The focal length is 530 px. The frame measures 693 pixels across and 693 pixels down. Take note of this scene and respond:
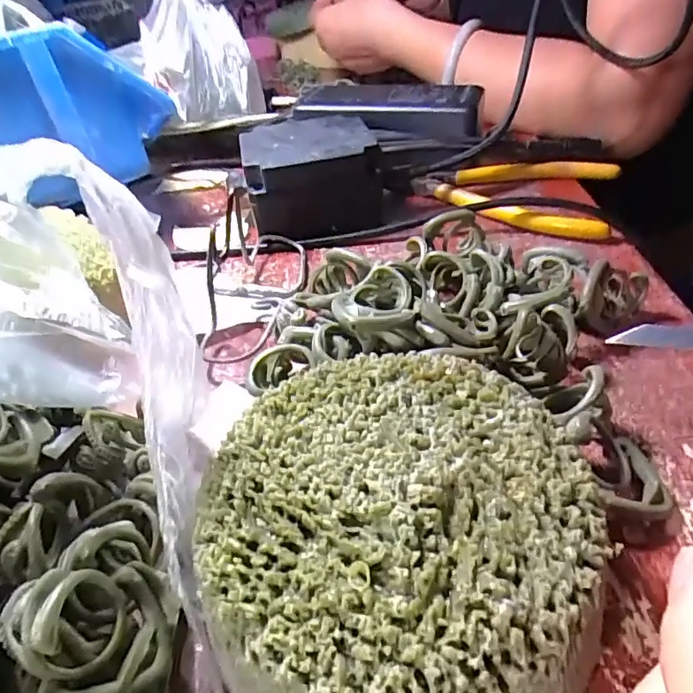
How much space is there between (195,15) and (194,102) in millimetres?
67

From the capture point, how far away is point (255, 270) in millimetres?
299

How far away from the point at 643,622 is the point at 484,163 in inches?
11.38

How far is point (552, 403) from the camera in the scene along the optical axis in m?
0.199

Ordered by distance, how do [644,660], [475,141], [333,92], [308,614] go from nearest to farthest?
[308,614]
[644,660]
[475,141]
[333,92]

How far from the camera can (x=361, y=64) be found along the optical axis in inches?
20.81

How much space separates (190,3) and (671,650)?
18.28 inches

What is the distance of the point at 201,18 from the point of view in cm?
39.2

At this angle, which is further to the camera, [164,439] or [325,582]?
[164,439]

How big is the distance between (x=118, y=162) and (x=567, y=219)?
0.831 feet

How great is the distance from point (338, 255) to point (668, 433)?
154mm

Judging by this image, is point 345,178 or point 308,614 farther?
point 345,178

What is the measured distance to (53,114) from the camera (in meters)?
0.275

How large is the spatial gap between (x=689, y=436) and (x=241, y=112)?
0.366m

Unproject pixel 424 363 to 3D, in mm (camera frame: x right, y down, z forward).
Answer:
(25, 5, 166)

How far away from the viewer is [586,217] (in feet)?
0.944

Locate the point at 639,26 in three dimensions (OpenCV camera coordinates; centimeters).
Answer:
(19.8, -21.6, 35.5)

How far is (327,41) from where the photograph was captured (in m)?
0.514

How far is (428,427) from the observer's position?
0.479 ft

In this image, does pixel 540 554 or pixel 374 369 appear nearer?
pixel 540 554

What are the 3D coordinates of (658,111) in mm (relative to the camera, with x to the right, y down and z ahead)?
(223, -168, 376)

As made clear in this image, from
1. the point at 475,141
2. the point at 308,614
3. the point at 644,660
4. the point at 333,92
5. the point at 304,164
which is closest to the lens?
the point at 308,614

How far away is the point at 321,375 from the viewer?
16.4 centimetres
